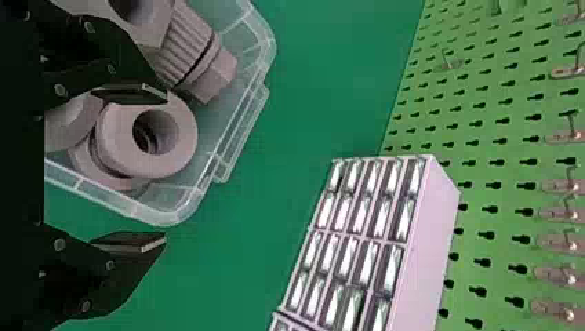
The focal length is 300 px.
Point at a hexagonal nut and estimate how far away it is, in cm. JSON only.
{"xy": [215, 79], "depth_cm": 38.5}
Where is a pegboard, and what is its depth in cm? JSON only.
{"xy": [476, 113], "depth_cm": 65.7}
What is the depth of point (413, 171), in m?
0.507
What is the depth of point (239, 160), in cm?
51.3
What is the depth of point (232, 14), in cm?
37.3
